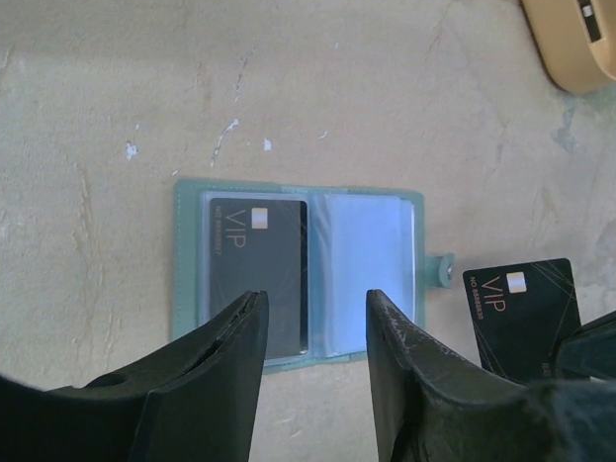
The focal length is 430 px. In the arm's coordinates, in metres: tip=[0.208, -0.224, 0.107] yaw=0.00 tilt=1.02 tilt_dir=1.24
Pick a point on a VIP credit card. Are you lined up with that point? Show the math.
VIP credit card: pixel (256, 227)
Going straight down, the gripper lands at: (241, 290)
Gap right in the image ≈ 0.003 m
Gap up in the image ≈ 0.034 m
Image right, in the arm's axes = (cos(yaw), sin(yaw)) = (cos(0.00), sin(0.00)) = (1.000, 0.000)
Image up, in the arm's axes = (-sin(yaw), cos(yaw)) = (0.000, 1.000)
Move = gap right * image right + gap up * image up = 0.003 * (1.000, 0.000) + 0.034 * (0.000, 1.000) = (0.003, 0.034) m
Goal = tip + move = (0.208, -0.224) + (0.003, 0.034) = (0.211, -0.190) m
Distance to move = sqrt(0.003^2 + 0.034^2) = 0.034 m
Lined up (within 0.02 m)? 0.034 >= 0.02, so no
